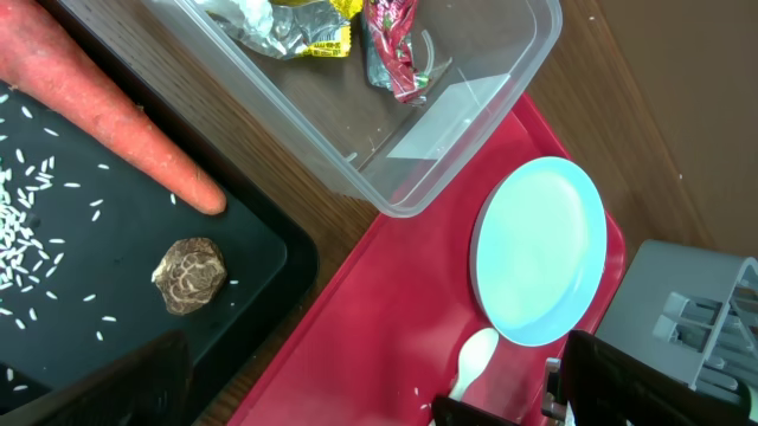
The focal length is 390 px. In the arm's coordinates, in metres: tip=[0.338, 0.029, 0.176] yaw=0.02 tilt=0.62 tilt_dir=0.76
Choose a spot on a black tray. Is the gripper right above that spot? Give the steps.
Black tray: at (267, 246)
Going straight down, the gripper lands at: (249, 249)
Gap right in the picture ≈ 0.011 m
Gap up in the picture ≈ 0.001 m
Picture right, in the arm's axes = (cos(yaw), sin(yaw)) = (cos(0.02), sin(0.02)) = (1.000, 0.020)
Picture up, in the arm's axes = (-sin(yaw), cos(yaw)) = (-0.020, 1.000)
Move = gap right × picture right + gap up × picture up = 0.011 × (1.000, 0.020) + 0.001 × (-0.020, 1.000) = (0.011, 0.001) m
New position = tip + move = (0.338, 0.029) + (0.011, 0.001) = (0.349, 0.030) m
Distance to move = √(0.011² + 0.001²) = 0.011 m
Lined up (within 0.02 m)? 0.011 < 0.02, so yes
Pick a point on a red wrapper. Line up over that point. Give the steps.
Red wrapper: at (398, 17)
Going straight down, the gripper lands at: (249, 249)
Gap right in the picture ≈ 0.104 m
Gap up in the picture ≈ 0.171 m
Picture right, in the arm's axes = (cos(yaw), sin(yaw)) = (cos(0.02), sin(0.02)) = (1.000, 0.020)
Picture up, in the arm's axes = (-sin(yaw), cos(yaw)) = (-0.020, 1.000)
Move = gap right × picture right + gap up × picture up = 0.104 × (1.000, 0.020) + 0.171 × (-0.020, 1.000) = (0.101, 0.173) m
New position = tip + move = (0.338, 0.029) + (0.101, 0.173) = (0.439, 0.202) m
Distance to move = √(0.101² + 0.173²) = 0.200 m
Lined up to begin with (within 0.02 m)? 0.200 ≥ 0.02, so no
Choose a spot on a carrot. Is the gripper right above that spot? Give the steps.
Carrot: at (49, 69)
Going straight down, the gripper lands at: (249, 249)
Gap right in the picture ≈ -0.096 m
Gap up in the picture ≈ 0.095 m
Picture right, in the arm's axes = (cos(yaw), sin(yaw)) = (cos(0.02), sin(0.02)) = (1.000, 0.020)
Picture up, in the arm's axes = (-sin(yaw), cos(yaw)) = (-0.020, 1.000)
Move = gap right × picture right + gap up × picture up = -0.096 × (1.000, 0.020) + 0.095 × (-0.020, 1.000) = (-0.098, 0.093) m
New position = tip + move = (0.338, 0.029) + (-0.098, 0.093) = (0.240, 0.122) m
Distance to move = √((-0.098)² + 0.093²) = 0.135 m
Lined up (within 0.02 m)? 0.135 ≥ 0.02, so no
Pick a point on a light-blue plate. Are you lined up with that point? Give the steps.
Light-blue plate: at (540, 236)
Going straight down, the gripper lands at: (249, 249)
Gap right in the picture ≈ 0.286 m
Gap up in the picture ≈ -0.003 m
Picture right, in the arm's axes = (cos(yaw), sin(yaw)) = (cos(0.02), sin(0.02)) = (1.000, 0.020)
Picture up, in the arm's axes = (-sin(yaw), cos(yaw)) = (-0.020, 1.000)
Move = gap right × picture right + gap up × picture up = 0.286 × (1.000, 0.020) + (-0.003) × (-0.020, 1.000) = (0.286, 0.003) m
New position = tip + move = (0.338, 0.029) + (0.286, 0.003) = (0.624, 0.032) m
Distance to move = √(0.286² + 0.003²) = 0.286 m
Lined up (within 0.02 m)? 0.286 ≥ 0.02, so no
